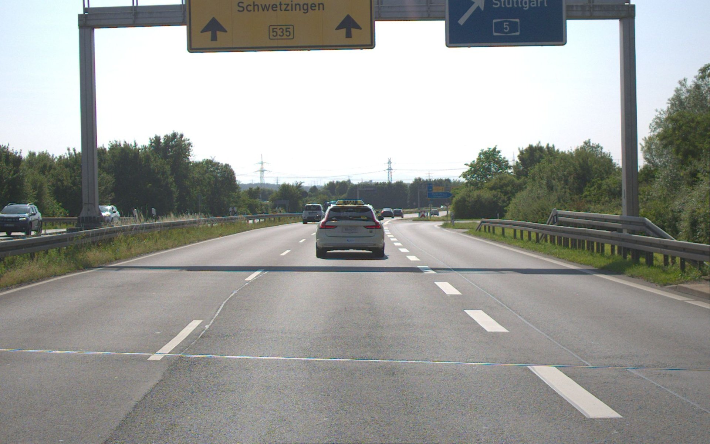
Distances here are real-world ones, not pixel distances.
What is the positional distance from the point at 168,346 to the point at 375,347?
2187mm

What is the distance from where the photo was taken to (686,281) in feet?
76.9

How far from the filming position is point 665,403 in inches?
386

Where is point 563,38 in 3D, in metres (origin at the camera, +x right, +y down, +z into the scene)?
(5.86, -4.94, 35.20)

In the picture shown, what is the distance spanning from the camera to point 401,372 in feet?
37.5

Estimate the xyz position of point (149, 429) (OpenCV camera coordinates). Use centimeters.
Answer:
(-136, 140, 845)

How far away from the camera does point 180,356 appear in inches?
493

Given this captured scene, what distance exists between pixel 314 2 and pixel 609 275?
42.9ft

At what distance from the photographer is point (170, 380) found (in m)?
10.6

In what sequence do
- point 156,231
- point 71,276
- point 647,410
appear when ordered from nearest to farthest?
point 647,410, point 71,276, point 156,231

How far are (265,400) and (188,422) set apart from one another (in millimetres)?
1235

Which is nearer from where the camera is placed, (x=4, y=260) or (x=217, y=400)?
(x=217, y=400)

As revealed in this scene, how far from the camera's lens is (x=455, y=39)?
115 feet

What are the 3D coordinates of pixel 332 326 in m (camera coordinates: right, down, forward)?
(-0.24, 1.32, 15.41)

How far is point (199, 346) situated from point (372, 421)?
4.94 meters

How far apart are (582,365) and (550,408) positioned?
282cm

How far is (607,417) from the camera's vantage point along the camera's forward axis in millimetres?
9003

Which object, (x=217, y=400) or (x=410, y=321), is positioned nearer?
(x=217, y=400)

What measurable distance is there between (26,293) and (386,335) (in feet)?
26.9

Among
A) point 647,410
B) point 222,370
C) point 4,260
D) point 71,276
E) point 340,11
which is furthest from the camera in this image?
point 340,11

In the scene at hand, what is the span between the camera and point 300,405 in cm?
941

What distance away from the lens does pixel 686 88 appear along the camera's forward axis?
244 ft

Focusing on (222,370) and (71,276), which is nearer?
(222,370)
